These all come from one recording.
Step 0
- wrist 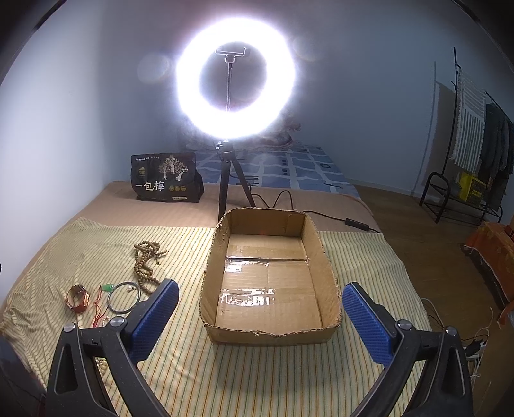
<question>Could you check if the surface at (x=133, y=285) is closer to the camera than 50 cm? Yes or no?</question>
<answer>Yes.</answer>
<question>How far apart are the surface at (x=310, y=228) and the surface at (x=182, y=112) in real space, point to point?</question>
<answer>Roughly 117.5 cm.</answer>
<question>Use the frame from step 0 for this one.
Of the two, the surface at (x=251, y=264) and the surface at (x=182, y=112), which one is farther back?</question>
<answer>The surface at (x=182, y=112), it's more distant.</answer>
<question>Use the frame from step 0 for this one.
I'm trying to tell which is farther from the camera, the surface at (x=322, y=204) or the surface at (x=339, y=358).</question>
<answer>The surface at (x=322, y=204) is the more distant one.</answer>
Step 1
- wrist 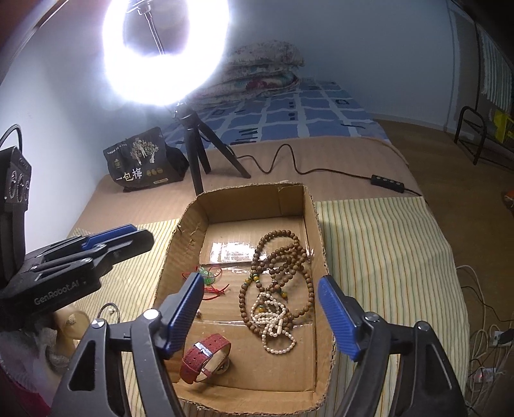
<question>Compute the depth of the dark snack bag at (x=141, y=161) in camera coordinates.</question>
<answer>Maybe 42.1 cm.</answer>
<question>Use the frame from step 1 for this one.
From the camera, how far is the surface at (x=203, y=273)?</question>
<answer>Estimated at 26.2 cm.</answer>
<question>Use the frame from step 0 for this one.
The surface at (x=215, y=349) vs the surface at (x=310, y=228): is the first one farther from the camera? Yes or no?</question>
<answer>No.</answer>
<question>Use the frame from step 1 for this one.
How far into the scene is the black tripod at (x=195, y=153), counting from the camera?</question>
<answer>The black tripod at (x=195, y=153) sits about 32.2 cm away.</answer>
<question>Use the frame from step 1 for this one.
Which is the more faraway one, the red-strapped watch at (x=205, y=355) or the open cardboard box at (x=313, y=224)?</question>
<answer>Probably the open cardboard box.</answer>
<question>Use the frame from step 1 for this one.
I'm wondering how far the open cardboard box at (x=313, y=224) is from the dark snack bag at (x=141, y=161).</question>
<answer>Around 43.9 cm.</answer>
